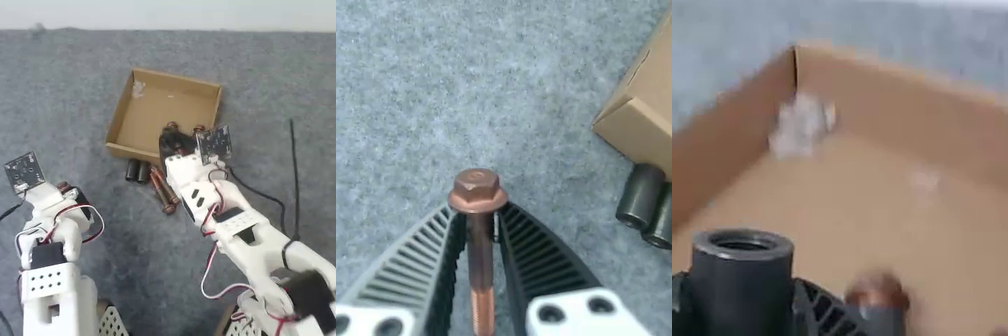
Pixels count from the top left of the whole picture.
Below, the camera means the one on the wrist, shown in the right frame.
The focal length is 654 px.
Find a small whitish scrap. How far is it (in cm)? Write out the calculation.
Location: (802, 121)
Endpoints: (789, 156), (817, 96)
Size in pixels = √((817 - 789)² + (156 - 96)²) = 66 px
Actual size ≈ 2.9 cm
Depth = focal length · actual size / size in pixels = 654 · 2.9 / 66 = 28.7 cm
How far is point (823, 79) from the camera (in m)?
0.278
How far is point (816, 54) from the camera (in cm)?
27.3
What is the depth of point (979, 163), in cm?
25.3
